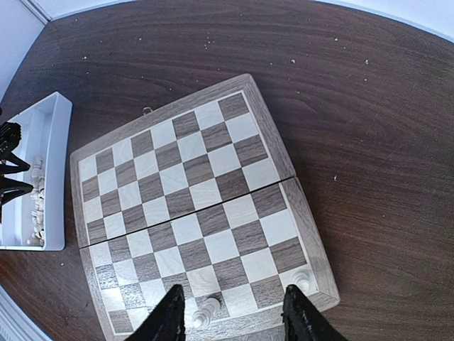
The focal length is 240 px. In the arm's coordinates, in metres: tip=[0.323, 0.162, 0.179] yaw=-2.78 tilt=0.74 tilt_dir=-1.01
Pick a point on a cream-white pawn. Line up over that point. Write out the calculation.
Cream-white pawn: at (202, 316)
Where the gripper would land: (260, 265)
Error right in the picture: about -0.047 m
Error up in the picture: about -0.041 m
Picture right, in the arm's axes = (cos(yaw), sin(yaw)) = (cos(-2.78), sin(-2.78)) = (-0.935, -0.354)
Picture up, in the arm's axes = (-sin(yaw), cos(yaw)) = (0.354, -0.935)
Move = error right * picture right + error up * picture up = -0.047 * (-0.935, -0.354) + (-0.041) * (0.354, -0.935) = (0.029, 0.055) m
New position = tip + move = (0.323, 0.162) + (0.029, 0.055) = (0.352, 0.217) m
Distance to move = sqrt(0.029^2 + 0.055^2) = 0.062 m
Lined up before moving (within 0.02 m)? 0.062 >= 0.02, so no
